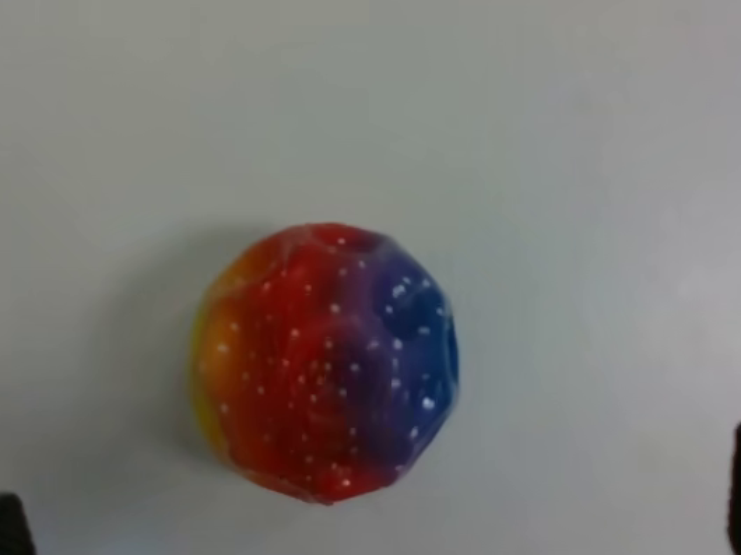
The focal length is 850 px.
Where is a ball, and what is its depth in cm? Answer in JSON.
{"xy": [325, 361], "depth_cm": 16.2}
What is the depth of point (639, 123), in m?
0.243
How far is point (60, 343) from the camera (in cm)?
22.4
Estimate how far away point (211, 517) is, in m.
0.226
